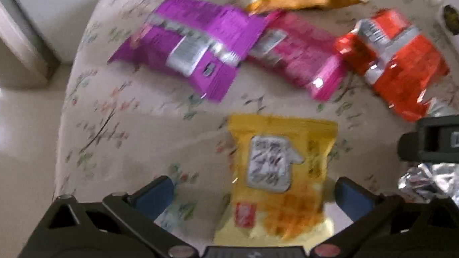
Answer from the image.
Width-wise, the yellow packet near (280, 166) comes in at 2 in.
The depth of the red pack near (386, 48) is 6 in.
The pink packet near (299, 50) has a depth from the camera of 7 in.
